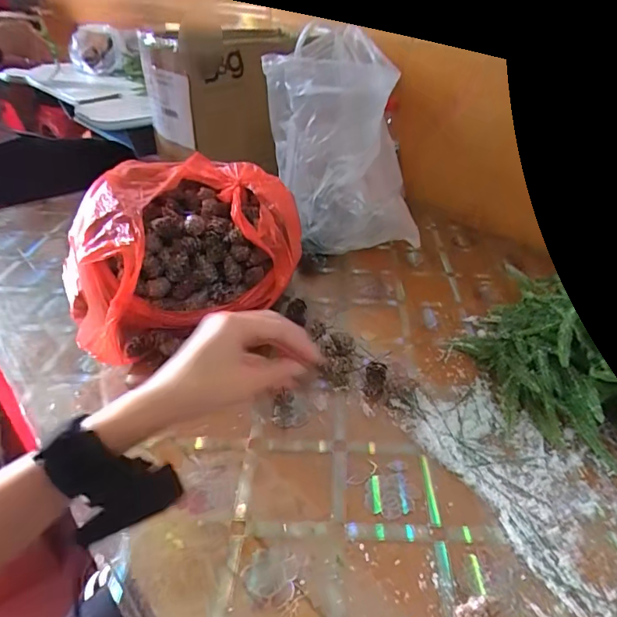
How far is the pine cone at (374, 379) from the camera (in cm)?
49.7
